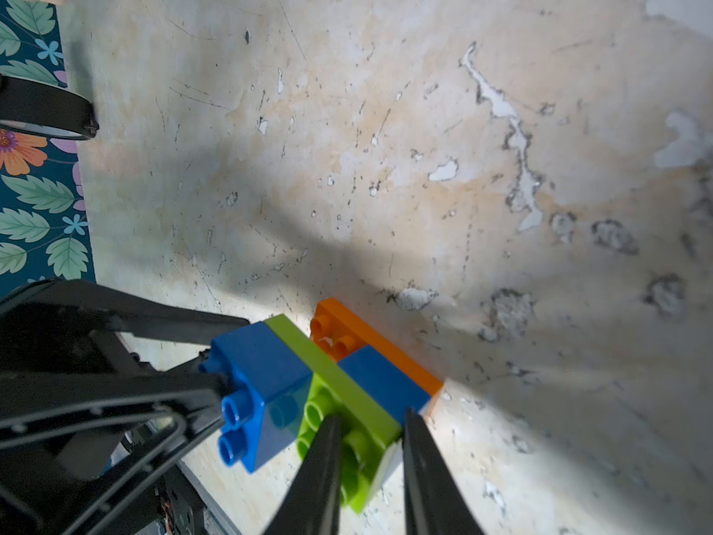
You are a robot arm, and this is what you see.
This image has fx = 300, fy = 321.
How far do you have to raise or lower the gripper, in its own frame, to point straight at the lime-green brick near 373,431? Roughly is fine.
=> up: 10 millimetres
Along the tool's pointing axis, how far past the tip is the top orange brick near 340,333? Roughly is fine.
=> 37 millimetres
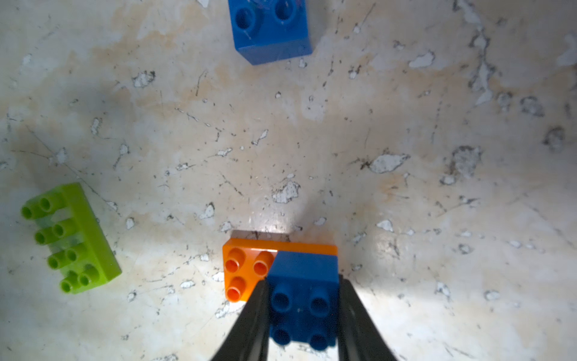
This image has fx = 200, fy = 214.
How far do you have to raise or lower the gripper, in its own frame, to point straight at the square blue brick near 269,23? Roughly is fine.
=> up: 101 millimetres
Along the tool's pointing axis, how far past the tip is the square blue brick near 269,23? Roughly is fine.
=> 27 millimetres
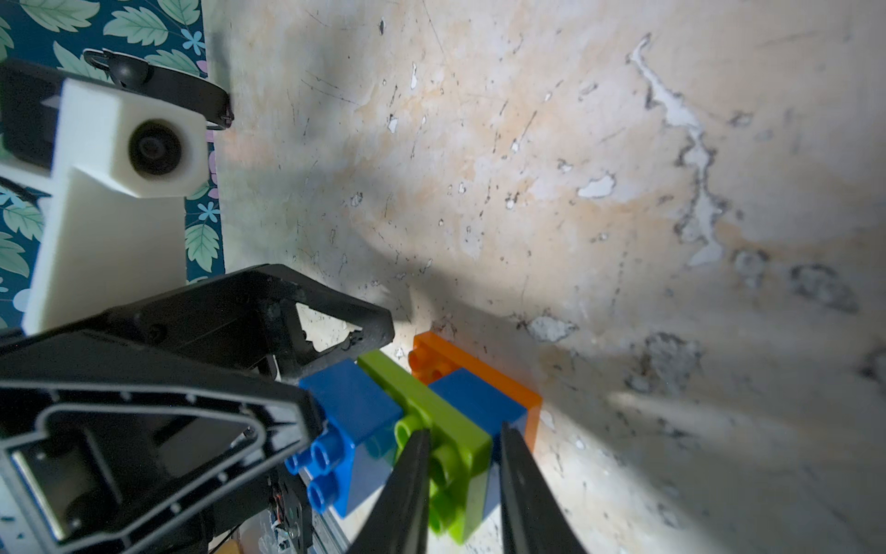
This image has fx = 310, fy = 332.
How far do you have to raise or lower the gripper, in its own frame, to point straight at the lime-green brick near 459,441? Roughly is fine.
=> up: 12 millimetres
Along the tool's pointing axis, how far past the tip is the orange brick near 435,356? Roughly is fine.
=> 37 millimetres
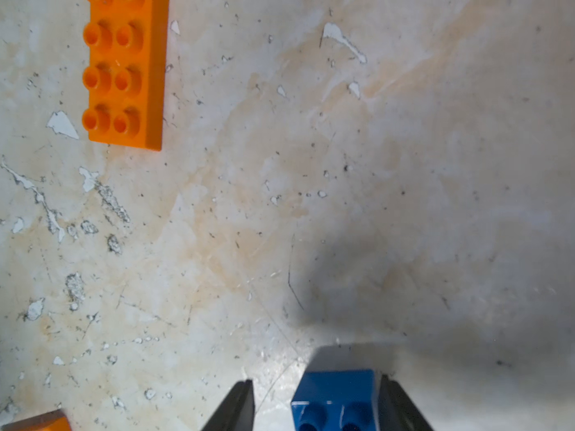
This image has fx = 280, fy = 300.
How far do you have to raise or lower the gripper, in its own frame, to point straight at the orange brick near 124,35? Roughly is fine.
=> up: 108 millimetres
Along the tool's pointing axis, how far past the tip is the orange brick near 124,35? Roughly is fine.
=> 74 millimetres
